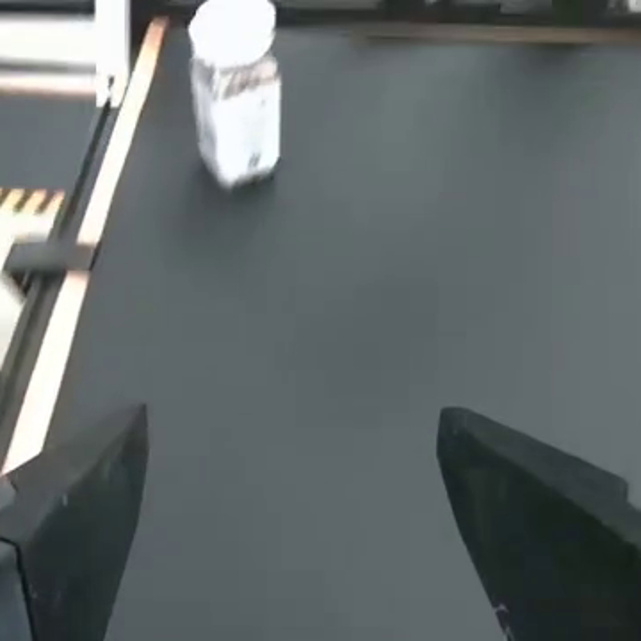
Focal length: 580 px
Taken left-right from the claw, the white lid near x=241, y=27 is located 1.1 centimeters to the left.
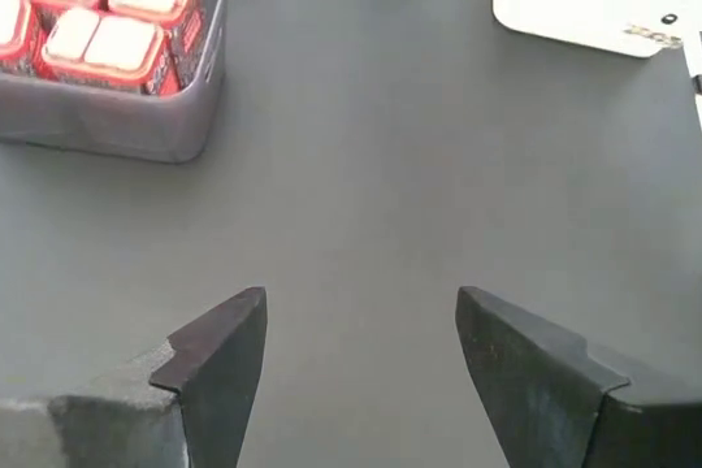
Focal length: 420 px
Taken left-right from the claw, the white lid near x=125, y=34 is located 13.3 centimeters to the left.
